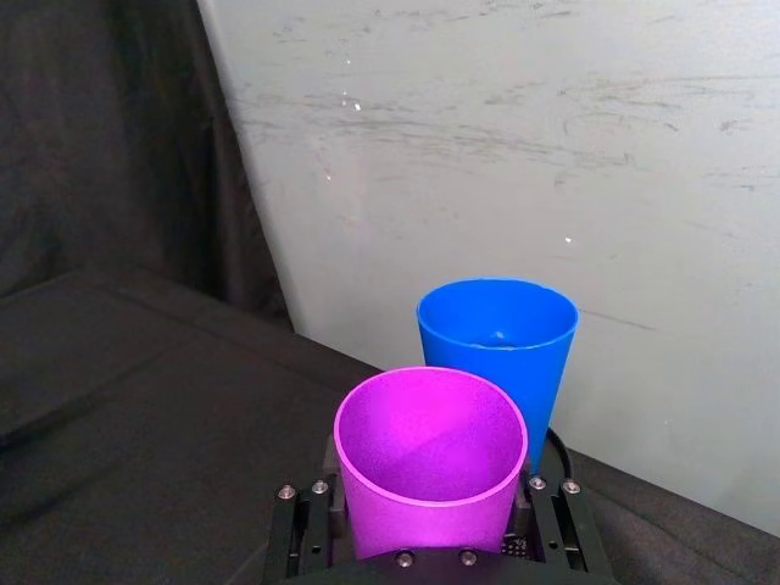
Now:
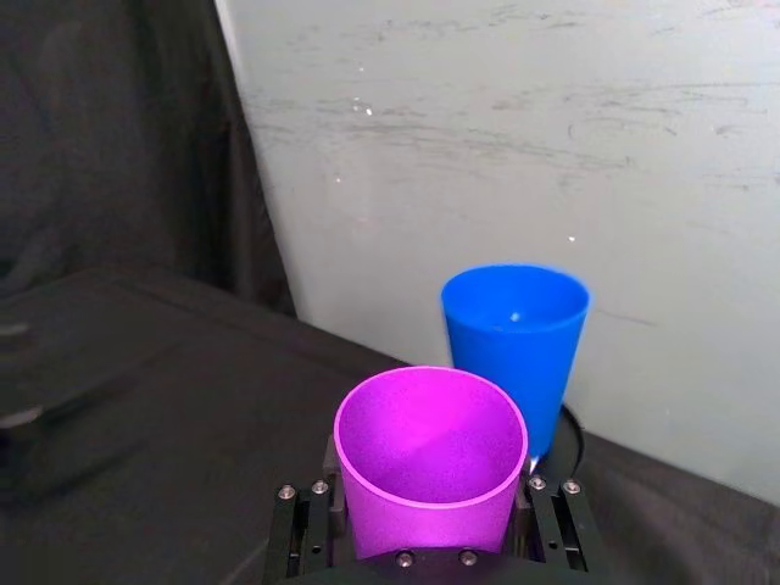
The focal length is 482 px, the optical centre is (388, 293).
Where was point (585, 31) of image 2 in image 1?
[581, 20]
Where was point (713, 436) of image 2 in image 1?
[715, 445]
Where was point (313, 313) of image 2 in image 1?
[307, 313]
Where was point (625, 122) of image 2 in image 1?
[624, 117]
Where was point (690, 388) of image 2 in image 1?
[691, 395]
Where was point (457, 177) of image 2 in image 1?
[449, 175]
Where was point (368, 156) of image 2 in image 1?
[358, 153]
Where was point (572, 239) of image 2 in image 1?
[568, 240]
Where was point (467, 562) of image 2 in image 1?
on the gripper
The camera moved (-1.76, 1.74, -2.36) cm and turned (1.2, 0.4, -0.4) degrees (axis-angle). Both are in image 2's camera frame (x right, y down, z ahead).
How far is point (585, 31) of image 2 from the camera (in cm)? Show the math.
In image 1: (581, 20)
Lens distortion: small
Without the rotation = (581, 20) rotated by (-1.2, -0.4, 0.4) degrees = (577, 35)
Parallax in x = 577 - 585 = -8 px, too small to triangulate
Depth by eye ≈ 48.9 cm
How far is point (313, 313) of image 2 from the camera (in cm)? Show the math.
In image 1: (307, 313)
Lens distortion: small
Without the rotation = (307, 313) rotated by (-1.2, -0.4, 0.4) degrees = (303, 323)
Parallax in x = 303 - 313 = -10 px
Pixels from centre = 303 - 388 = -85 px
Depth = (focal length * move right - pixels from centre * move ahead) / parallax = (482 * (-1.76) - (-85) * (-2.36)) / (-10) = (-848.32 - 200.6) / (-10) = -1048.92 / (-10) = 104.9 cm
